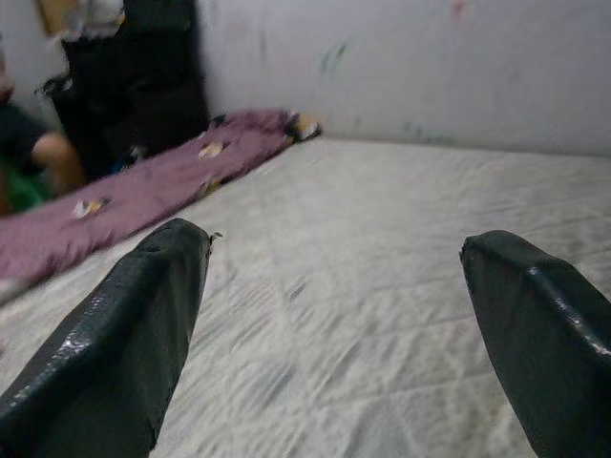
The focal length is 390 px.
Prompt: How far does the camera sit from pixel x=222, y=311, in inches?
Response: I'd say 25.8 inches.

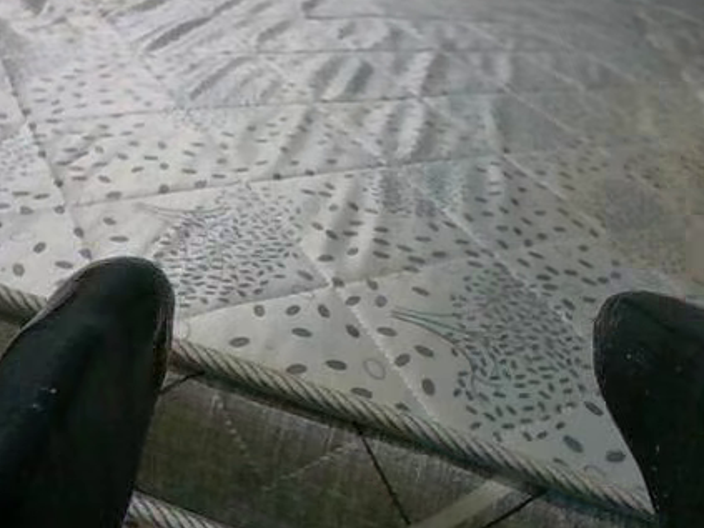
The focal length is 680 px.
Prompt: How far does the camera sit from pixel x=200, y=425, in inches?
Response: I'd say 10.7 inches.

